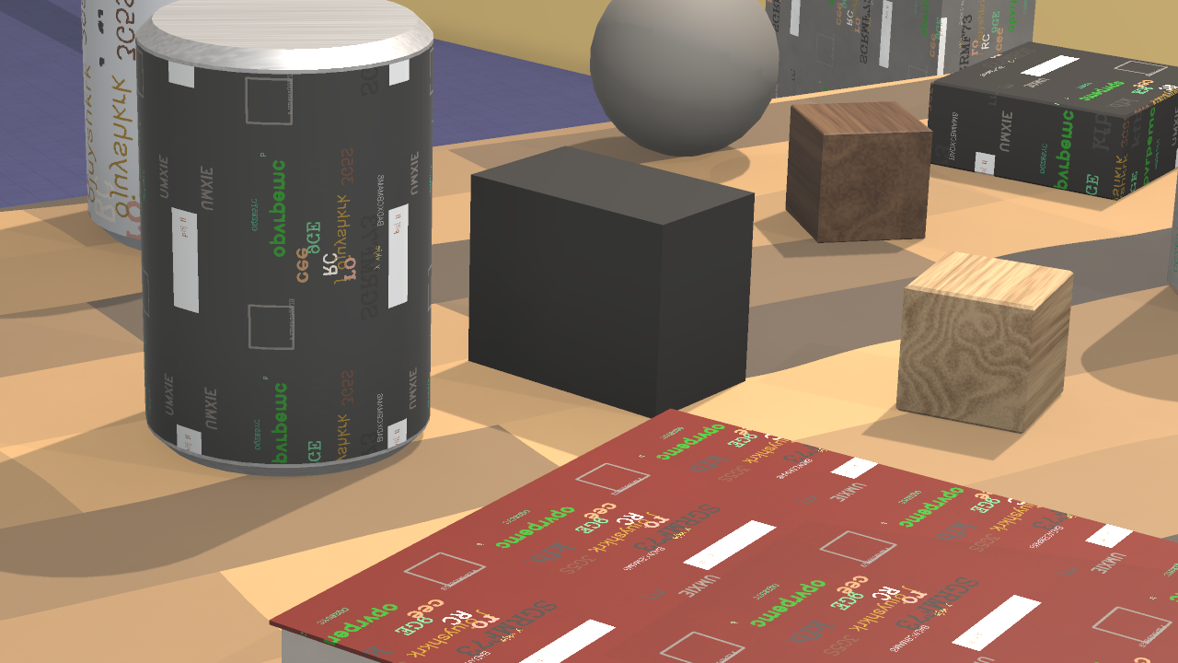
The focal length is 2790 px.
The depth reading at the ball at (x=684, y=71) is 0.949 m.
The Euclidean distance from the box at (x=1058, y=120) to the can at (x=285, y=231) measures 0.368 m.
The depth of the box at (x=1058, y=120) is 0.955 m.
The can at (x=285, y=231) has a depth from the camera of 0.675 m.
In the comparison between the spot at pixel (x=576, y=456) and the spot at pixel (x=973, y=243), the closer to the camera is the spot at pixel (x=576, y=456).
